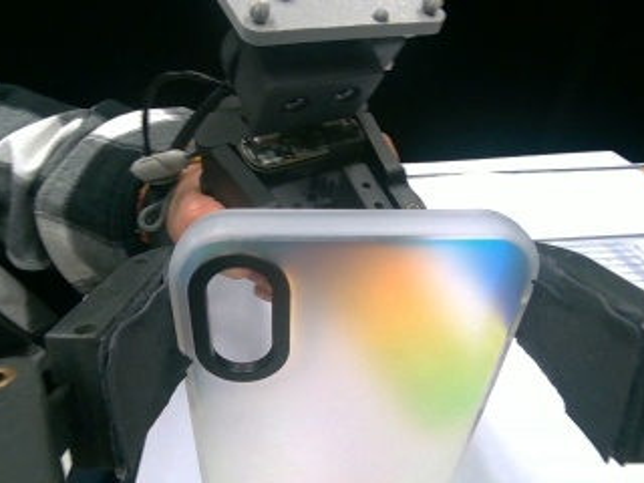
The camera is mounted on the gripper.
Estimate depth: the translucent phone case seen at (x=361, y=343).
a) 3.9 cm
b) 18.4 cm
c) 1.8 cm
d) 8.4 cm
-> d
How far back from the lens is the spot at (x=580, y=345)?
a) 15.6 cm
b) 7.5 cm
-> b
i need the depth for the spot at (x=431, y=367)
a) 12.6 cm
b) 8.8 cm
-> b
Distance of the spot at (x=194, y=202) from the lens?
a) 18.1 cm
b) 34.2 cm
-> a
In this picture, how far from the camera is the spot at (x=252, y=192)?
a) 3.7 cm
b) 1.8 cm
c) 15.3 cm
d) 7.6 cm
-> c
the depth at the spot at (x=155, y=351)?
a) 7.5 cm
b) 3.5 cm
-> a
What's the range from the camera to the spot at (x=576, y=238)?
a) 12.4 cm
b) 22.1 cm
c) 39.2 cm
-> c
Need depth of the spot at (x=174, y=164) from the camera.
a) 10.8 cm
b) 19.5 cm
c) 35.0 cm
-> b
